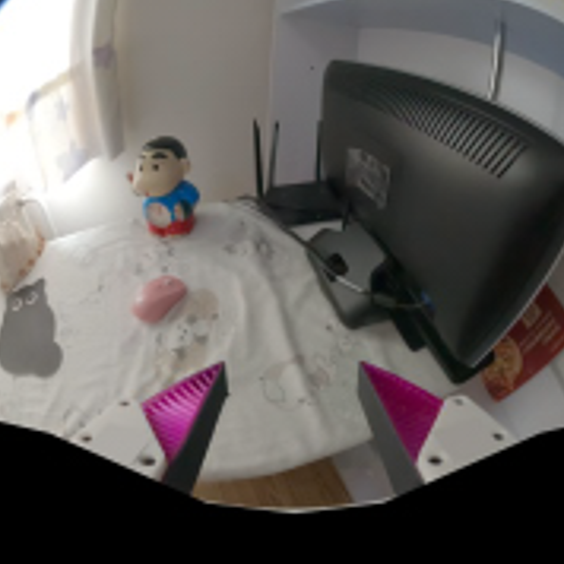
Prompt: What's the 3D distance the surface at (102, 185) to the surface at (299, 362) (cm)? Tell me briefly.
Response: Roughly 84.9 cm in a straight line.

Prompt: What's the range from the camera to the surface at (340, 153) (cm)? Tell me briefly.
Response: Depth: 45.2 cm.

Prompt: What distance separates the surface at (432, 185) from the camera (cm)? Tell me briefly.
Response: I'd say 26.2 cm.

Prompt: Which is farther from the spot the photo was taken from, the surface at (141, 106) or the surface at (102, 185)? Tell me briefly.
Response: The surface at (102, 185) is further.

